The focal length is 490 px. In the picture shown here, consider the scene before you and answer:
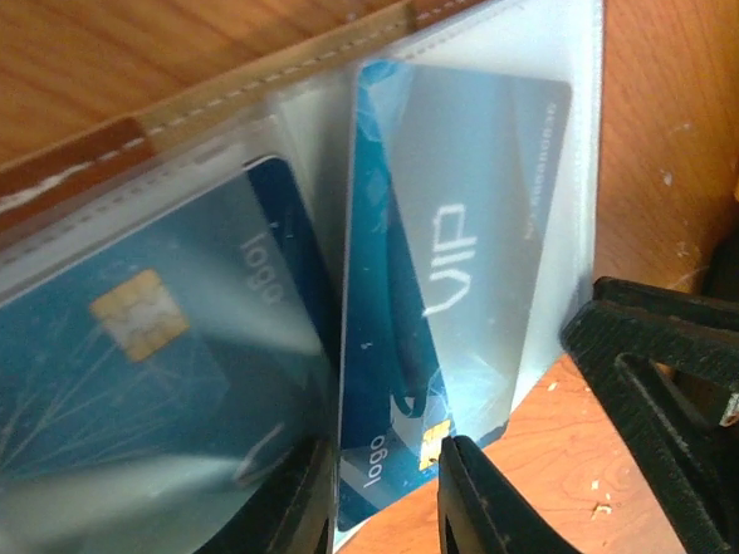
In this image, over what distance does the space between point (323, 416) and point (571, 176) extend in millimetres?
75

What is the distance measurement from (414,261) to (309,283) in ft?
0.061

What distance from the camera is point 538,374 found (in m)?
0.132

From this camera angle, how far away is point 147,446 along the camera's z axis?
6.9 centimetres

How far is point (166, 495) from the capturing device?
73 mm

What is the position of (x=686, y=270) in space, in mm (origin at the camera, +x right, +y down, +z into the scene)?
(144, -3, 219)

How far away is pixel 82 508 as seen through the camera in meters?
0.066

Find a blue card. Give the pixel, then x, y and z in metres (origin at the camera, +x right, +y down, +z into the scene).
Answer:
(142, 348), at (-0.029, 0.009, 0.064)

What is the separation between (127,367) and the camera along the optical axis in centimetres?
6.3

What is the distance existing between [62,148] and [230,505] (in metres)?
0.060

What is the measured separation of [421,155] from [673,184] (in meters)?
0.144

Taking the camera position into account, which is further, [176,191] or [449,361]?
[449,361]

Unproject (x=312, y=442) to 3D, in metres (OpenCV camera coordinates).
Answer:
(-0.010, 0.030, 0.088)

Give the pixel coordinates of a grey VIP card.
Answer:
(481,211)

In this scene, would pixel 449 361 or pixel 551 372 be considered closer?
pixel 449 361

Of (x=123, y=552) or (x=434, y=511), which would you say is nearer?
(x=123, y=552)

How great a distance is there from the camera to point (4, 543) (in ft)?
0.205

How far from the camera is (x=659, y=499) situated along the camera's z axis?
119 mm

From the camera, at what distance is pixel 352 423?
0.089m
